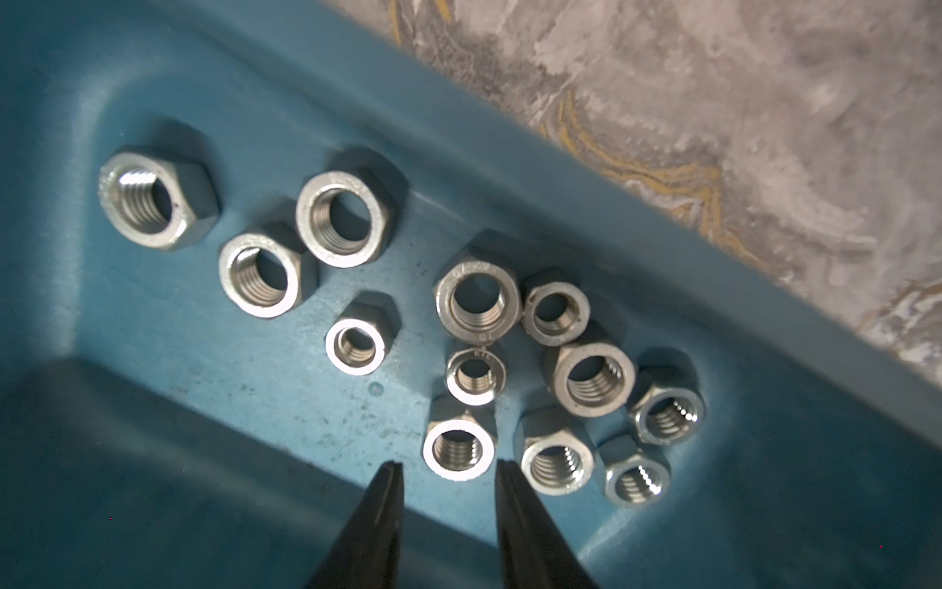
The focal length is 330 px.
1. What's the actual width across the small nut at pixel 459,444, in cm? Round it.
About 2 cm.
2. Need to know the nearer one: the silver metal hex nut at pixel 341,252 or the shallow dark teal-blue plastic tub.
The silver metal hex nut.
